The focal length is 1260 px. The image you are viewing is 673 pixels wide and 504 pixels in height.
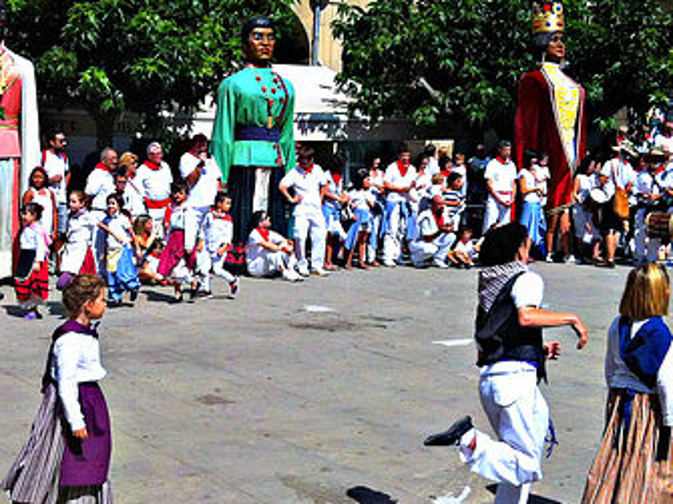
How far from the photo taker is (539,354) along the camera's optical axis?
580 cm

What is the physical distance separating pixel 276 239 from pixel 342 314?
2.34 metres

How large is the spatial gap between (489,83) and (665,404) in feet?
51.5

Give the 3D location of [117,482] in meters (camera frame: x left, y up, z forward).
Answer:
(1.16, -1.22, 6.62)

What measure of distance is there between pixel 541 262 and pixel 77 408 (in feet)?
43.1

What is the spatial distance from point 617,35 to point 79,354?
55.5ft

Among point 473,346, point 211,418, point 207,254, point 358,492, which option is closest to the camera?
point 358,492

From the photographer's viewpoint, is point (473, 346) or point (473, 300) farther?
point (473, 300)

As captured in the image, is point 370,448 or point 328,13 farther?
point 328,13

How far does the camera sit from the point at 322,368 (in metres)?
9.82

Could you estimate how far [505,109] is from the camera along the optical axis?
2107 cm

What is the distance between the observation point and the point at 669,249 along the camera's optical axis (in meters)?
18.3

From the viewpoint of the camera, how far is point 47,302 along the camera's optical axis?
1237 cm

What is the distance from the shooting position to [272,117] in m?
15.0

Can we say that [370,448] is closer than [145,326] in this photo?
Yes

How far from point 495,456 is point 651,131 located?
1705cm

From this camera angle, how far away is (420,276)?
16.1 meters

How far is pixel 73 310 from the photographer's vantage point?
5.87 metres

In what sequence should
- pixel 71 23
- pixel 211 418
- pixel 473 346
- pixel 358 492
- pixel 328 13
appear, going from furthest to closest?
pixel 328 13 → pixel 71 23 → pixel 473 346 → pixel 211 418 → pixel 358 492

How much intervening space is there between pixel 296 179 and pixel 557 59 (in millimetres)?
3914

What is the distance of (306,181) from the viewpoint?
1565 centimetres

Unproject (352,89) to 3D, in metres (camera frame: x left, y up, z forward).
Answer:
(-0.26, 2.72, 21.23)

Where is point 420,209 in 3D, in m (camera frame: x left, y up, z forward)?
(-1.14, 0.57, 17.34)
